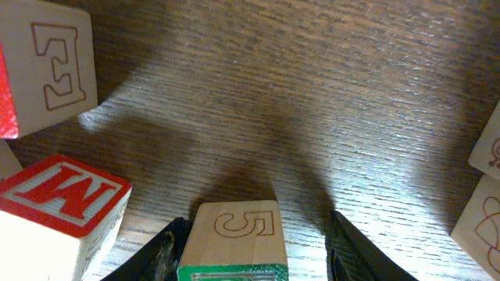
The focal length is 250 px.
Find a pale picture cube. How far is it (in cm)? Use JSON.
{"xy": [235, 250], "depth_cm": 7.2}
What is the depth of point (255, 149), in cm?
8.9
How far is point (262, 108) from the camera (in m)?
0.08
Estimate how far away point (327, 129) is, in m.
0.09
